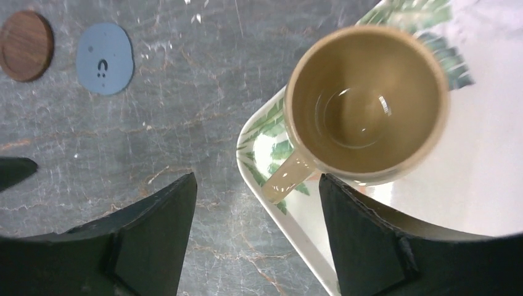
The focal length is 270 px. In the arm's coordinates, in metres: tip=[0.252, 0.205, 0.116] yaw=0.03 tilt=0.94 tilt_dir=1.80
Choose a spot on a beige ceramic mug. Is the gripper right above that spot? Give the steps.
Beige ceramic mug: pixel (366, 101)
Spot straight below the gripper: (288, 169)
Error right in the picture ≈ 0.068 m
Error up in the picture ≈ 0.057 m
Picture right, in the arm's axes = (cos(yaw), sin(yaw)) = (cos(0.03), sin(0.03)) = (1.000, 0.030)
Picture up, in the arm's axes = (-sin(yaw), cos(yaw)) = (-0.030, 1.000)
Move = error right × picture right + error up × picture up = 0.068 × (1.000, 0.030) + 0.057 × (-0.030, 1.000) = (0.066, 0.059) m
Goal = tip + move = (0.252, 0.205) + (0.066, 0.059) = (0.318, 0.264) m
Length of the move = √(0.066² + 0.059²) = 0.089 m
Lined up (within 0.02 m)? 0.089 ≥ 0.02, so no
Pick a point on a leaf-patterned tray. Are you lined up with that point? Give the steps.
Leaf-patterned tray: pixel (469, 30)
Spot straight below the gripper: (288, 169)
Error right in the picture ≈ 0.145 m
Error up in the picture ≈ 0.111 m
Picture right, in the arm's axes = (cos(yaw), sin(yaw)) = (cos(0.03), sin(0.03)) = (1.000, 0.030)
Picture up, in the arm's axes = (-sin(yaw), cos(yaw)) = (-0.030, 1.000)
Move = error right × picture right + error up × picture up = 0.145 × (1.000, 0.030) + 0.111 × (-0.030, 1.000) = (0.142, 0.115) m
Goal = tip + move = (0.252, 0.205) + (0.142, 0.115) = (0.394, 0.320) m
Length of the move = √(0.142² + 0.115²) = 0.183 m
Lined up (within 0.02 m)? 0.183 ≥ 0.02, so no
